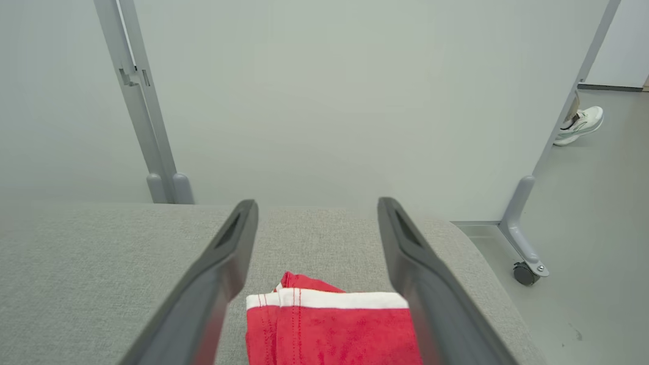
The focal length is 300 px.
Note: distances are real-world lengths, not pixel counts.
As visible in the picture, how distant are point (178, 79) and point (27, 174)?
1.686ft

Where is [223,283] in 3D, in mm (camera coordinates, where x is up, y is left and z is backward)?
(-27, 27, -79)

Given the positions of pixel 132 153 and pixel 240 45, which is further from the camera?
pixel 132 153

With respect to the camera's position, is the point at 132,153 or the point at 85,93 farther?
the point at 132,153

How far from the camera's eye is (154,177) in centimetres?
76.7

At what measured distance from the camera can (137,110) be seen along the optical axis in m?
0.674

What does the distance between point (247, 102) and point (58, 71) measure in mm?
418

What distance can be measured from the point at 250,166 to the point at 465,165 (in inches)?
22.66

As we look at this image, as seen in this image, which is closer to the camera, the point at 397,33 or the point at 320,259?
the point at 320,259

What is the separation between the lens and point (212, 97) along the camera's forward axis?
26.57 inches

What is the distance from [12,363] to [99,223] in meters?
0.206

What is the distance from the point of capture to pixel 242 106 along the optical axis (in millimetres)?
692

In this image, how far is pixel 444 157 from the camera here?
81.2cm

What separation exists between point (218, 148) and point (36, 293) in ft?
1.615

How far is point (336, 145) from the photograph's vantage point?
0.766 m

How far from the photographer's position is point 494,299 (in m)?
0.351

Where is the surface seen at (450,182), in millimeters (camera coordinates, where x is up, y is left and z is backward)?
(-2, -353, -858)

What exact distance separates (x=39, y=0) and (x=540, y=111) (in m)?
1.136

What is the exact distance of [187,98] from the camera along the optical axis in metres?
0.672

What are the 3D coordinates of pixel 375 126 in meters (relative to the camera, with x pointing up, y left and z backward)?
(0.136, -0.127, -0.748)

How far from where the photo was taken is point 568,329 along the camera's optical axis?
2.112 ft
